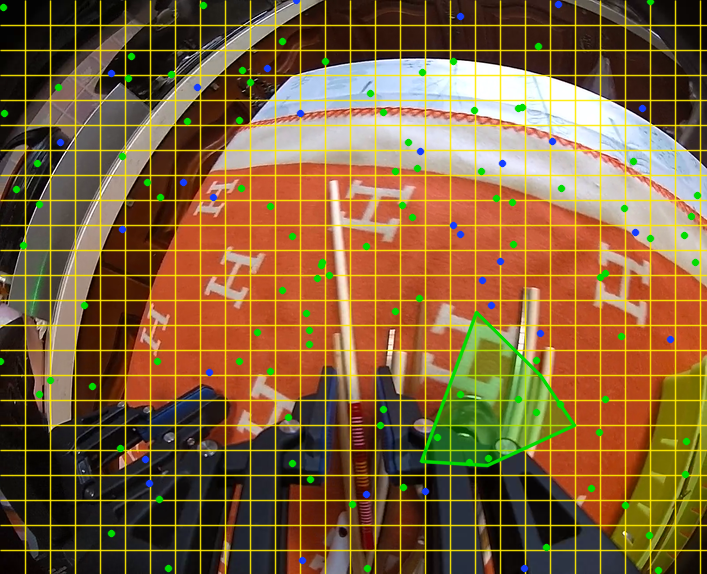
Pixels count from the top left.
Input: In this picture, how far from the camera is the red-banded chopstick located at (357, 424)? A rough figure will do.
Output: 13 cm
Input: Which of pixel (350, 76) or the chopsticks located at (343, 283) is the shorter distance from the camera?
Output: The chopsticks located at (343, 283)
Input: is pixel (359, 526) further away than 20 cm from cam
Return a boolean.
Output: False
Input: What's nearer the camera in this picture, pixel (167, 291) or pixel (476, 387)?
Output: Pixel (476, 387)
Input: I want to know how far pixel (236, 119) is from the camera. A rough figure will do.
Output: 37 cm
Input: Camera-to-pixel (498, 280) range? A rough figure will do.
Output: 14 cm
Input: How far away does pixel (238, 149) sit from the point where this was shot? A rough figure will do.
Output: 26 cm
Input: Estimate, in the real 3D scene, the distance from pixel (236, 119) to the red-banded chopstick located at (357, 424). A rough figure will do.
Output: 51 cm
